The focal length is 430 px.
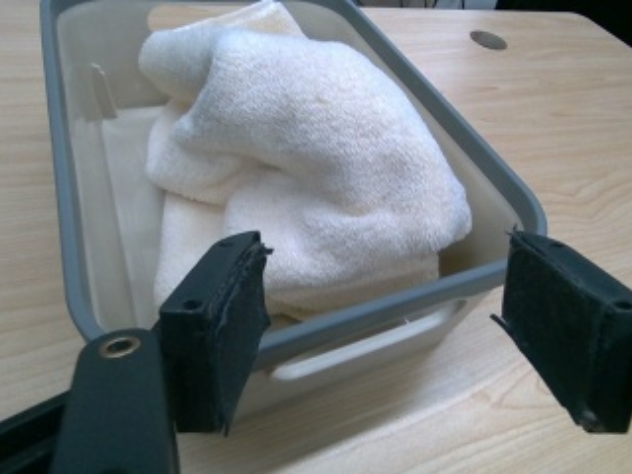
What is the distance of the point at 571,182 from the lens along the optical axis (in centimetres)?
36.0

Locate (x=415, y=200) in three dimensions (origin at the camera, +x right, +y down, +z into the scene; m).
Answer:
(0.038, -0.014, 0.161)

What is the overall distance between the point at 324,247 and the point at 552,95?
1.359 feet

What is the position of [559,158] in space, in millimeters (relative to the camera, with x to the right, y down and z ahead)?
(225, -72, 381)

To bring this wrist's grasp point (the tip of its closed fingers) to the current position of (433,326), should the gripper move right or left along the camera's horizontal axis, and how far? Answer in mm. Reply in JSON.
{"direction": "right", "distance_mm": 36}

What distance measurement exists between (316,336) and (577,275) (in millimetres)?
84

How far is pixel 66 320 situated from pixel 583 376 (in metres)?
0.23

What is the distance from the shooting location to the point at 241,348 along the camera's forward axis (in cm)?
8.5

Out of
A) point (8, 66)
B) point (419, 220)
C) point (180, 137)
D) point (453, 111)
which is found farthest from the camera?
point (8, 66)

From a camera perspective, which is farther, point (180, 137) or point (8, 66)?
point (8, 66)

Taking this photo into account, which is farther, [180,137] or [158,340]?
[180,137]

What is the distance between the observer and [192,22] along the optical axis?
295 millimetres

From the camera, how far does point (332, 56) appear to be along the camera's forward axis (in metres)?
0.18

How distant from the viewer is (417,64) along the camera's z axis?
1.492 feet

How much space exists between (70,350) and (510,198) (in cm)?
22.6

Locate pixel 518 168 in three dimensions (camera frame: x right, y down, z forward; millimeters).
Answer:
(176, -59, 362)

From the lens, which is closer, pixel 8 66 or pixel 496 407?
pixel 496 407

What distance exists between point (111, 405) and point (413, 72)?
0.819ft

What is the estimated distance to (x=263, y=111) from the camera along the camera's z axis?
172mm

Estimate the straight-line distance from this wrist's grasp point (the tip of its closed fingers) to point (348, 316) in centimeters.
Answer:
3.5

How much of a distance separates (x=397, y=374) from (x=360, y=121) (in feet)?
0.45

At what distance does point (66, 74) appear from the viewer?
0.23 metres

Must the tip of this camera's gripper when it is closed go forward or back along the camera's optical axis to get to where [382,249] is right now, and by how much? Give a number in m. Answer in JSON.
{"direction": "forward", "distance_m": 0.051}

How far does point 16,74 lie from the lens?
0.34m

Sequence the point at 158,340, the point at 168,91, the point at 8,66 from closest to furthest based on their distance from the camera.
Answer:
the point at 158,340, the point at 168,91, the point at 8,66

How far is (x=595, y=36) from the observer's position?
1.958 feet

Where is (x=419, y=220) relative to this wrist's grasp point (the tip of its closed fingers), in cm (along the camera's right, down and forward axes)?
(2.3, -1.4, 4.6)
